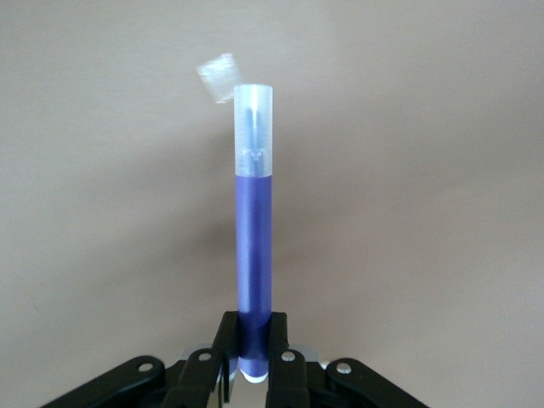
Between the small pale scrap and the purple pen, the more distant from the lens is the small pale scrap.
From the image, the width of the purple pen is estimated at 1.5 cm.
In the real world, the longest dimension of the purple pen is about 12.9 cm.
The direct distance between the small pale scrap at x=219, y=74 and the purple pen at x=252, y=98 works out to 14.1 cm.
